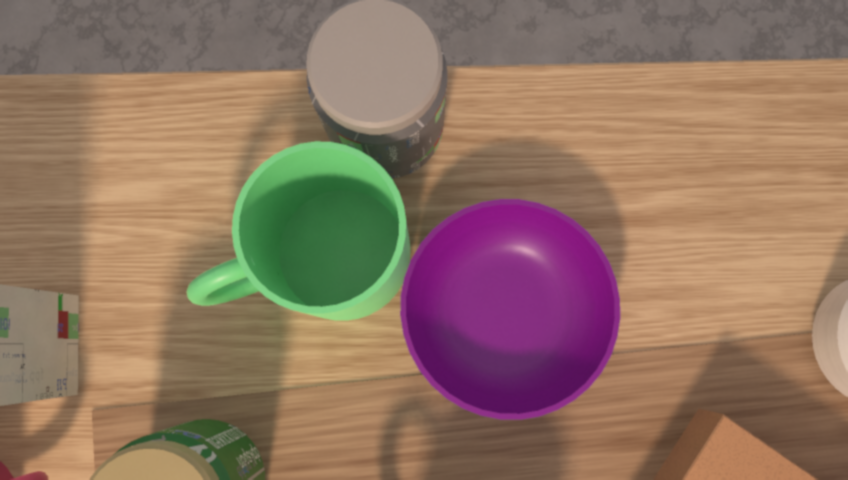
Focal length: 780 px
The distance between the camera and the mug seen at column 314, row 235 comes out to 446 mm.
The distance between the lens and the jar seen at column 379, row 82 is 353 mm.
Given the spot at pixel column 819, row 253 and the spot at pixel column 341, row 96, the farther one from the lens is the spot at pixel column 819, row 253.
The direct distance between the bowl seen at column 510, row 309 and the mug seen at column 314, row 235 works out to 119 mm.
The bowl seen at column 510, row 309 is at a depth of 439 mm.
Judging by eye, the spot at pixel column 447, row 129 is 458 mm from the camera.
